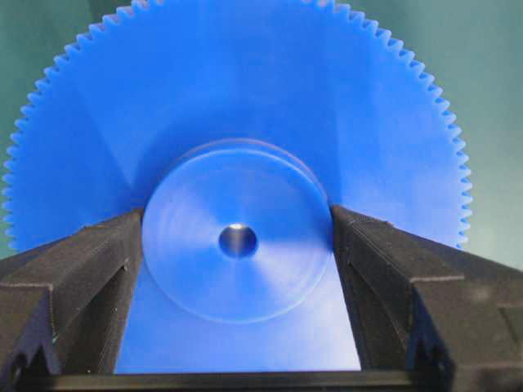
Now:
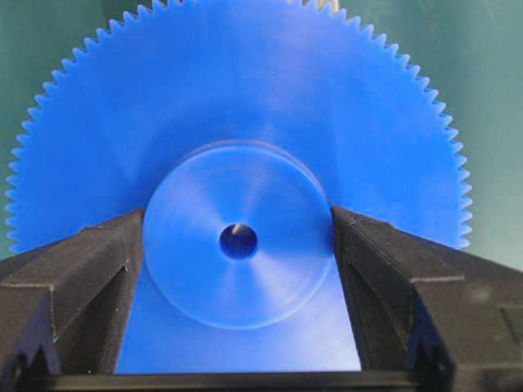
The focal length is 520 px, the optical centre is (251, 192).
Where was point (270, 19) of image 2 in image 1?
out of view
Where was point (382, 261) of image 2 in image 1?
on the gripper
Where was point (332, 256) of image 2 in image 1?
moved
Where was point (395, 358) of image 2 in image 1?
on the gripper
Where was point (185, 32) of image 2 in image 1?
out of view
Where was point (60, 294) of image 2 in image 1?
on the gripper
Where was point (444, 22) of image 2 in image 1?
out of view
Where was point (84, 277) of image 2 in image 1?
on the gripper
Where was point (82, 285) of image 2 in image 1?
on the gripper
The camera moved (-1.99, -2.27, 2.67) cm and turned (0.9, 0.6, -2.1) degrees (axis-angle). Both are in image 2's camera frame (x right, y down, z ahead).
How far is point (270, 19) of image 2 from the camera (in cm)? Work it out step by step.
Same point in image 1: out of view, so can't triangulate
Depth ≈ 16.7 cm
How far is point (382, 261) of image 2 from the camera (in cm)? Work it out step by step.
Same point in image 1: it moves with the camera, so can't triangulate
Depth ≈ 11.3 cm
